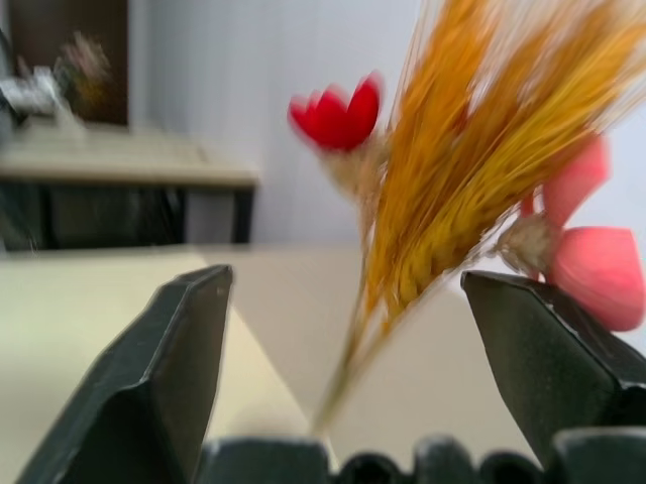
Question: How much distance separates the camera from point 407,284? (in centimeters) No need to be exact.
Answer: Approx. 11 cm

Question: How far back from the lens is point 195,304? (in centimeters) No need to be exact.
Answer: Approx. 7 cm

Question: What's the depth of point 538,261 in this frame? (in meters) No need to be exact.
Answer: Approx. 0.08 m

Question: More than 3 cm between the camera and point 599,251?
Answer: Yep

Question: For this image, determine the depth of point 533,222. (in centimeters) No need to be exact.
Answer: Approx. 9 cm

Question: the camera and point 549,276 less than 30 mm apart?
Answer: Nope

